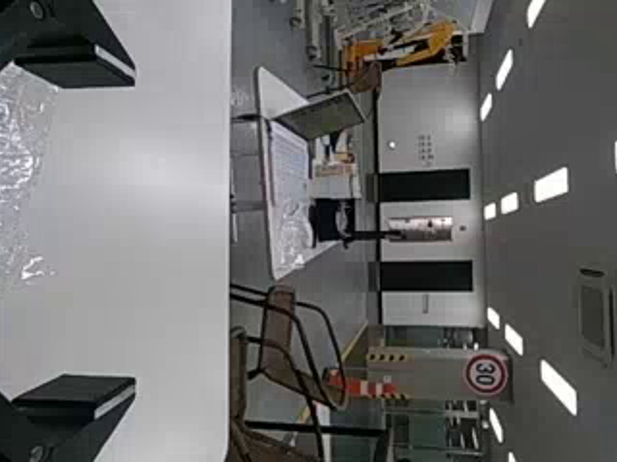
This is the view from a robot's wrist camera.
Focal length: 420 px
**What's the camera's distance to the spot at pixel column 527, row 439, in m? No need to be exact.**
About 6.20 meters.

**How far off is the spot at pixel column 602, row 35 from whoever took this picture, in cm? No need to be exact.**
About 348 centimeters.

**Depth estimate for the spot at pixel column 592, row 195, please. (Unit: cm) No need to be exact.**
About 375 centimeters.

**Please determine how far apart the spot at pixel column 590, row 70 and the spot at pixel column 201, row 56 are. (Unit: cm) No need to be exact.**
About 438 centimeters.

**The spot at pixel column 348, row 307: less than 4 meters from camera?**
Nope.

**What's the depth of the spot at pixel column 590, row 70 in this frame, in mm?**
About 3736 millimeters.

